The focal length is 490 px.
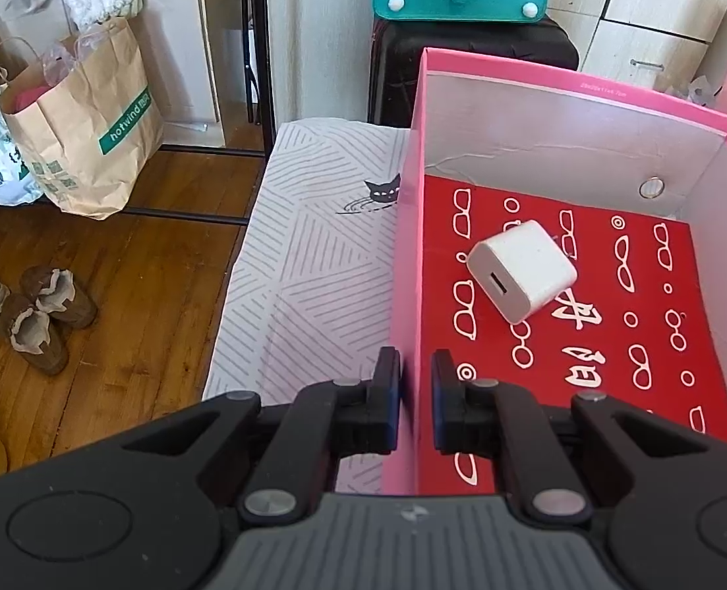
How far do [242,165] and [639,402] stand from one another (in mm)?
1193

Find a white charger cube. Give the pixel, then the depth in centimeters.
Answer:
(521, 271), 22.5 centimeters

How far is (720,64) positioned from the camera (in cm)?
85.8

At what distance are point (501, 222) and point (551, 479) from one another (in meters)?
0.218

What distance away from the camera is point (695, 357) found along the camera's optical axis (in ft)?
0.758

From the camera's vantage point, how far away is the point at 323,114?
3.503 feet

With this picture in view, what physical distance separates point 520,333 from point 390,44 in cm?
64.2

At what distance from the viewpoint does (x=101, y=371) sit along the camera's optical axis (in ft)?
3.036

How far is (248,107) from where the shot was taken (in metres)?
1.268

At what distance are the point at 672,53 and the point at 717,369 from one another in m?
1.074

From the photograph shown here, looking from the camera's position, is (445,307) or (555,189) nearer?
(445,307)

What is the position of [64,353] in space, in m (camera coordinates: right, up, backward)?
(-0.655, -0.140, -0.925)

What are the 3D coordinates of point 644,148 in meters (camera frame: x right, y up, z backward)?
(0.166, 0.085, -0.246)

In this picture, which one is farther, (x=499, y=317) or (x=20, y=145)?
(x=20, y=145)

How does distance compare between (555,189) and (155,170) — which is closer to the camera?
(555,189)

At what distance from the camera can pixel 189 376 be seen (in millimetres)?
932

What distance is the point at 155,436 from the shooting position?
7.7cm

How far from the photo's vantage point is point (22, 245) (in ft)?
3.524

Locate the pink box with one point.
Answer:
(404,261)
